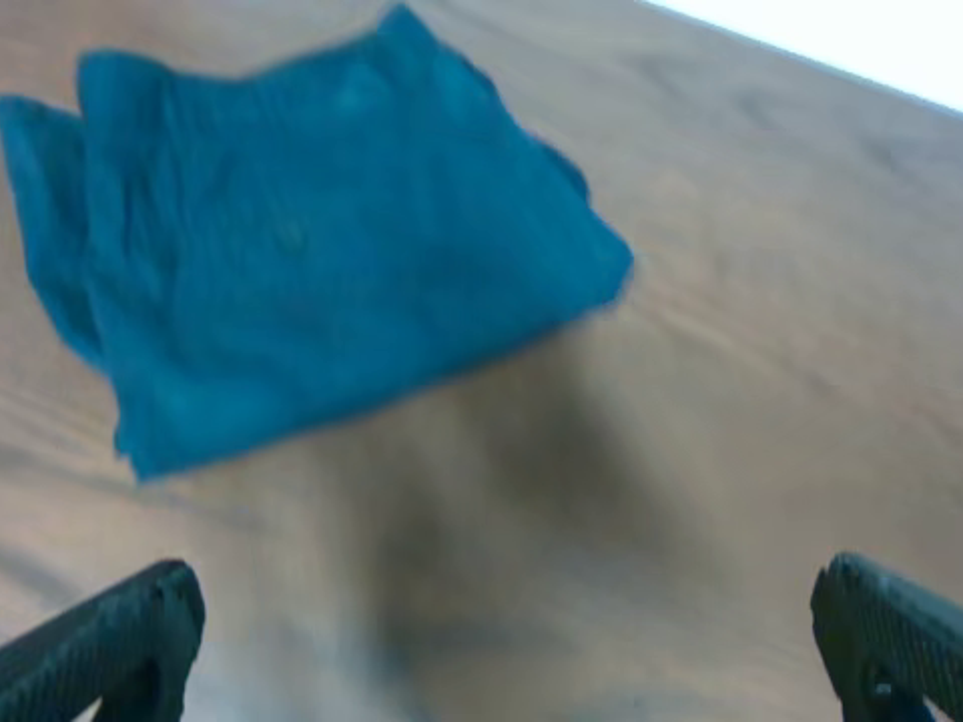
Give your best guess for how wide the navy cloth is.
Approximately 26.4 centimetres.
